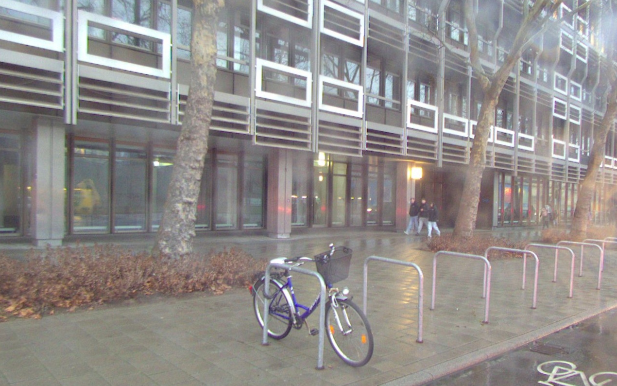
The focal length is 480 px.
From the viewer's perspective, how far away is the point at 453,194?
28.5 m

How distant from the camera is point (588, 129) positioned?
37092mm

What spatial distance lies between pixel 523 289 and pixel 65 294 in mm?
7549

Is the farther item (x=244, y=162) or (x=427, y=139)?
(x=427, y=139)

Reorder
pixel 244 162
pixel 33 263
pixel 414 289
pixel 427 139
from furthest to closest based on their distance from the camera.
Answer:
pixel 427 139
pixel 244 162
pixel 414 289
pixel 33 263

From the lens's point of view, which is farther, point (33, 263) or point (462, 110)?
point (462, 110)

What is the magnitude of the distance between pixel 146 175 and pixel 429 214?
11.8 metres

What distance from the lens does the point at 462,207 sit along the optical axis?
604 inches

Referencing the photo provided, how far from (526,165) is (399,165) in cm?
1130

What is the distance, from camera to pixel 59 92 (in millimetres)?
10857

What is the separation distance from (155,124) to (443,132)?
494 inches

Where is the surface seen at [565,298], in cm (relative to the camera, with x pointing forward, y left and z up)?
(798, -433, -170)

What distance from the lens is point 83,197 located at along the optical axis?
3170 centimetres

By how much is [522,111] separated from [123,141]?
20506 millimetres

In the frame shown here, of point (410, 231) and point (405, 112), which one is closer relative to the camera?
point (405, 112)

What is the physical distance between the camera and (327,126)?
1633 centimetres

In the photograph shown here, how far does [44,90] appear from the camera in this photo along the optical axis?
10.6 meters

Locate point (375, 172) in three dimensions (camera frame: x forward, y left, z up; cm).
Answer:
(2860, -397, 114)

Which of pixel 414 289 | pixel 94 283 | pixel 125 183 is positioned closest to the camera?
pixel 94 283

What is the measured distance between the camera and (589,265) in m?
12.7

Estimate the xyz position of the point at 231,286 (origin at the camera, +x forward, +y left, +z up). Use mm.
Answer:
(7811, 1246, -1459)

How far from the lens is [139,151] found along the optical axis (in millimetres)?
19314

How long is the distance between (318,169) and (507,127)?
38.2ft
